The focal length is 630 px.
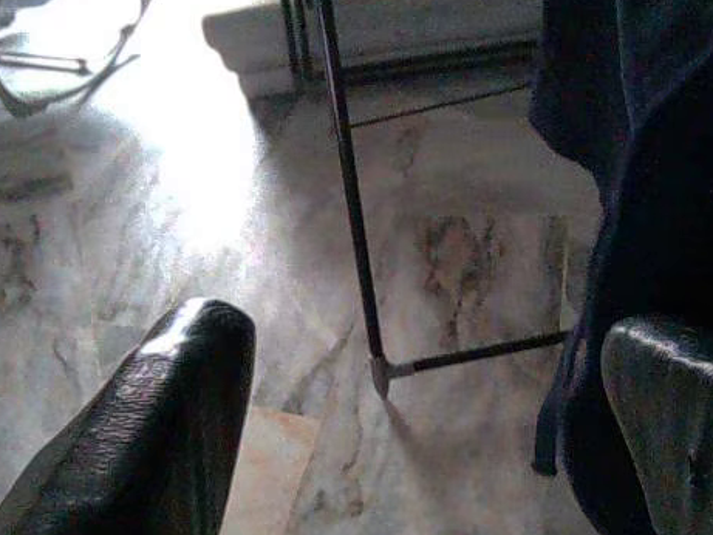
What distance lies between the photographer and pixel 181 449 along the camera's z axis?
0.07 meters

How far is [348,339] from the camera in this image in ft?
2.76

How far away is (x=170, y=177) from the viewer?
3.650 ft

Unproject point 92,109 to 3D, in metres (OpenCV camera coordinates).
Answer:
(-0.525, -0.314, 1.296)

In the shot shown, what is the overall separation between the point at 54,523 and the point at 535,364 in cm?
78.8

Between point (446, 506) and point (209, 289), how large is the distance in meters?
0.46

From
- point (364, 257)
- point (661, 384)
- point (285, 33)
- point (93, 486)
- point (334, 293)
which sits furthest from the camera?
point (285, 33)

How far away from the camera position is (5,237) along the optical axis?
1.04 metres

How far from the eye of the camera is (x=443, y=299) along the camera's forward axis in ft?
2.85

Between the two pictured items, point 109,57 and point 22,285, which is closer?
point 22,285

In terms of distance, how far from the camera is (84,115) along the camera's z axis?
128.0 cm

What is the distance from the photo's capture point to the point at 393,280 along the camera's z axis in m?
0.90

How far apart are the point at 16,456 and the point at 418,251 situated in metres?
0.58

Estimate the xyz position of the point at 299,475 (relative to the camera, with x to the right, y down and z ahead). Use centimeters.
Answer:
(-6.6, 24.0, 71.7)

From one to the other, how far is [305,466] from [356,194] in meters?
0.32

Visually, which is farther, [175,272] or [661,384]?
[175,272]

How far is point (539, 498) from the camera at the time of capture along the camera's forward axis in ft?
2.20

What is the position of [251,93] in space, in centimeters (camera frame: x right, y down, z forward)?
(-20.2, -33.5, 124.6)

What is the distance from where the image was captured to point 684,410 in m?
0.07

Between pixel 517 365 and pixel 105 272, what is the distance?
2.028ft

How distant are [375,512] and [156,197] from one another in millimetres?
659

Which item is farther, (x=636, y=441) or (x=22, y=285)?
(x=22, y=285)

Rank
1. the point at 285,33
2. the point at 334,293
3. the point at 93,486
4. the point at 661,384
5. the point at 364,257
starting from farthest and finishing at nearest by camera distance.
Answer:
1. the point at 285,33
2. the point at 334,293
3. the point at 364,257
4. the point at 661,384
5. the point at 93,486
